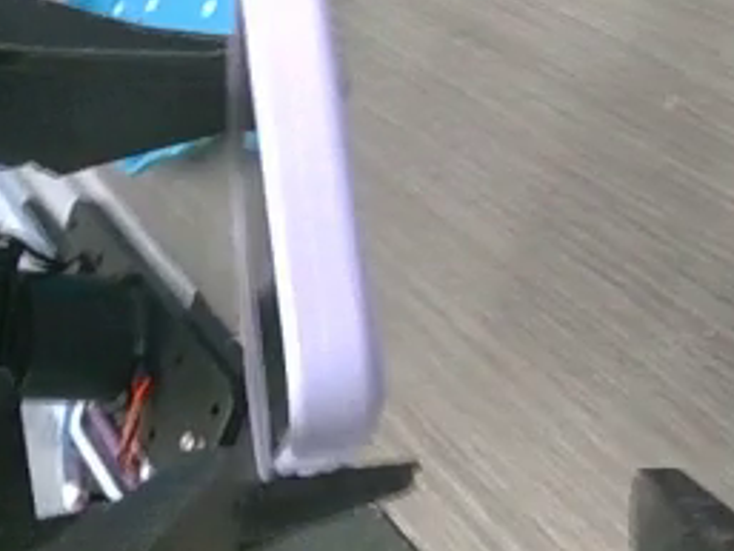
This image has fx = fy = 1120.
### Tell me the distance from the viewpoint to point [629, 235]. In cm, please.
32.8 centimeters

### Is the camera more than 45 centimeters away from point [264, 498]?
no

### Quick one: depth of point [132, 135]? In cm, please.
23.0 centimeters

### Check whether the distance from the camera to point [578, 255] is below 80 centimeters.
yes

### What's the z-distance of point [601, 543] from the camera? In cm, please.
32.4 centimeters

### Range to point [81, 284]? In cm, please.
52.4 centimeters

